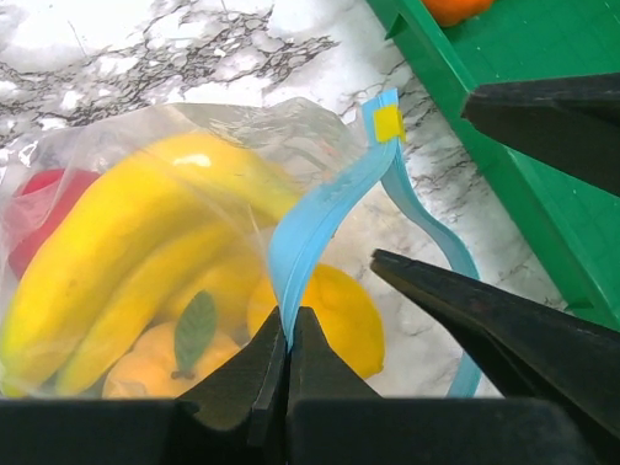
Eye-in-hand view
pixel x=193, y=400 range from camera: 8cm
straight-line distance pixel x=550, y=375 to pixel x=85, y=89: 36cm
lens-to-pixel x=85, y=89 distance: 35cm
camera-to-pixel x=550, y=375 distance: 10cm
